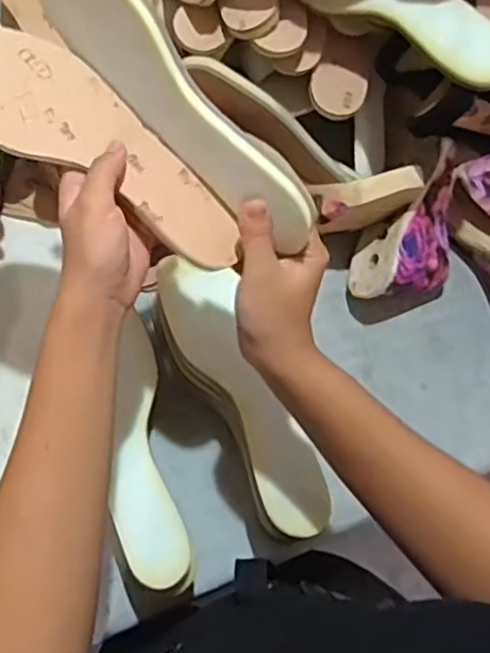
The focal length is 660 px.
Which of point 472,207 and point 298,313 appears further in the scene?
point 472,207

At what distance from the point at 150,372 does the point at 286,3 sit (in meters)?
0.353

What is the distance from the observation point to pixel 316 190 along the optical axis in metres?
0.612

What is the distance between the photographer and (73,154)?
1.314ft

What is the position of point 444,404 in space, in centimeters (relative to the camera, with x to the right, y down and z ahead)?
(18.5, 7.0, 65.5)

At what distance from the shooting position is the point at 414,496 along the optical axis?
1.344 feet

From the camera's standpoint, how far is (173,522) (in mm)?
532

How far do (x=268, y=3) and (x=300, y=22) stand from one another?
4.1cm

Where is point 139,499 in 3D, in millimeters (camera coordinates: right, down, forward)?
(-84, 133, 529)

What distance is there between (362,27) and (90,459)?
1.541 feet

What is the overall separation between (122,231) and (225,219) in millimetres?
71

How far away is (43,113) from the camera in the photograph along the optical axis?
15.69 inches

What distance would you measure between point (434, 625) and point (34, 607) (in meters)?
0.262

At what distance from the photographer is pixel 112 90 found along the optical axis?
0.419m

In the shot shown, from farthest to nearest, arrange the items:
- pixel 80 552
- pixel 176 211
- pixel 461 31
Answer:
pixel 461 31 > pixel 176 211 > pixel 80 552

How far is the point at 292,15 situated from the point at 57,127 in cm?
28.7

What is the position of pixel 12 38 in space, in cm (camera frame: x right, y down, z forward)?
(-15.5, -19.1, 40.6)

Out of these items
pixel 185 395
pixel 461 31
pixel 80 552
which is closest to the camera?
pixel 80 552

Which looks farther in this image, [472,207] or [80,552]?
[472,207]

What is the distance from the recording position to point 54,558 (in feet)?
1.173

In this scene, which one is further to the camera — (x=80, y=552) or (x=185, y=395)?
(x=185, y=395)

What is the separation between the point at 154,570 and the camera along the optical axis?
1.659 feet

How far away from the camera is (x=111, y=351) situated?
402 millimetres
